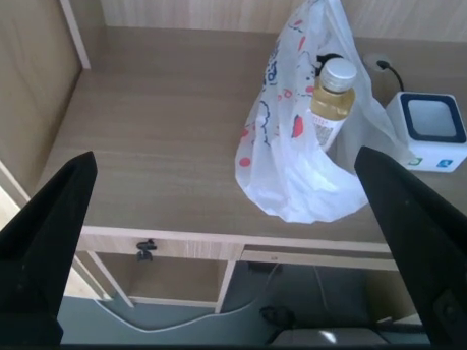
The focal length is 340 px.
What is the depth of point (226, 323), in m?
1.028
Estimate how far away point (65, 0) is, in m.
0.518
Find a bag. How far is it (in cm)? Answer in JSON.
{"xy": [300, 184], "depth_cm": 39.9}
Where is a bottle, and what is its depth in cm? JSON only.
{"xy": [334, 96], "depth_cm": 38.8}
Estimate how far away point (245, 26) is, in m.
0.684
